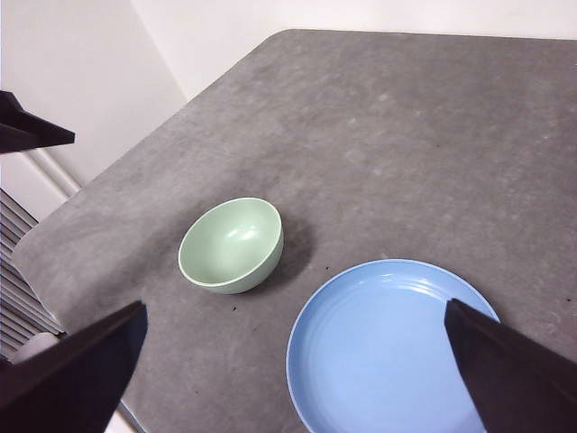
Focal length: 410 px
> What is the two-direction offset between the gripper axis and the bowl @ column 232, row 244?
Left 8.8 centimeters, down 16.9 centimeters.
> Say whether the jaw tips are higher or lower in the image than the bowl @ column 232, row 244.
Lower.
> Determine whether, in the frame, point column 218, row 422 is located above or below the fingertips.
Below.
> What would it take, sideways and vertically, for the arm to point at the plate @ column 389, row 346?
Right 9.1 centimeters, down 19.3 centimeters.
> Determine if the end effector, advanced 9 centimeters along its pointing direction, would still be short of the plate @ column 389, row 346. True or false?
True.
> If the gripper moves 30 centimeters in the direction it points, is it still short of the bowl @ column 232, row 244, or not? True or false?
True.
